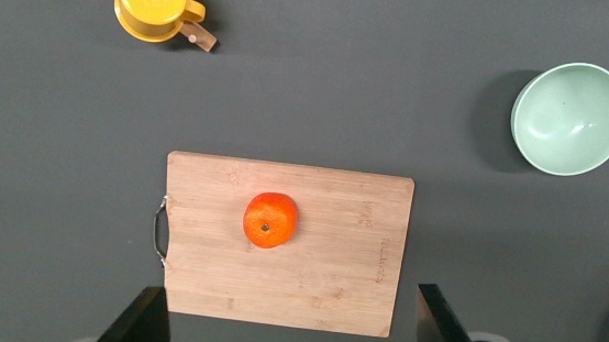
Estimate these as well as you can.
Distance from the claw tips to the orange near <269, 221> is estimated at 364 mm.
